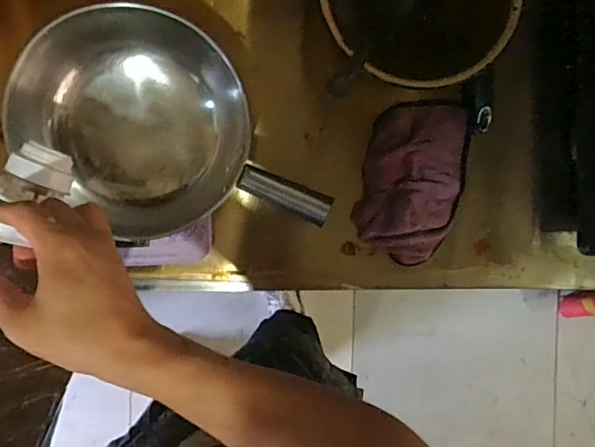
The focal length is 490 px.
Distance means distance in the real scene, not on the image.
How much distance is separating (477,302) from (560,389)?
0.381 metres

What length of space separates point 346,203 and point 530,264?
9.69 inches

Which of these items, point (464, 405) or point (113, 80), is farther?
point (464, 405)

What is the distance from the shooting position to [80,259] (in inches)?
11.92

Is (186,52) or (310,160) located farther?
(310,160)

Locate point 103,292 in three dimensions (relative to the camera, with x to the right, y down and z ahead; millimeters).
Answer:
(-117, 42, 301)

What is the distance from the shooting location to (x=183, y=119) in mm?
521

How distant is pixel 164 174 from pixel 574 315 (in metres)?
1.297

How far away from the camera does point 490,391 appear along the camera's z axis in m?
1.452

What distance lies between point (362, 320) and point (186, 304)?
0.500 meters

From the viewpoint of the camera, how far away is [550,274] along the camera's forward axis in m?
0.617

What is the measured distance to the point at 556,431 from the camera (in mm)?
1467

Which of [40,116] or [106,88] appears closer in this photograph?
[40,116]

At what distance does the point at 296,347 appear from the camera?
63.3 centimetres

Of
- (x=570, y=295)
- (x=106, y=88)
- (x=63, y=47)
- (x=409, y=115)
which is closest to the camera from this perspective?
(x=63, y=47)

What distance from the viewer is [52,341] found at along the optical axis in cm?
28.7

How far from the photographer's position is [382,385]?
4.665ft

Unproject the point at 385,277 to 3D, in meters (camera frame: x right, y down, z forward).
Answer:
(0.107, 0.066, 0.601)

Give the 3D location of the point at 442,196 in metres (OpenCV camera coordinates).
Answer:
(0.169, -0.032, 0.574)

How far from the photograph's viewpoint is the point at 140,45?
0.479 m

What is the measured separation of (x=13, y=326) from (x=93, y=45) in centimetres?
28.5

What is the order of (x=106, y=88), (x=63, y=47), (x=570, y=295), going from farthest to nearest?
1. (x=570, y=295)
2. (x=106, y=88)
3. (x=63, y=47)

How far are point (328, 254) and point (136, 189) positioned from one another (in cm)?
23.1
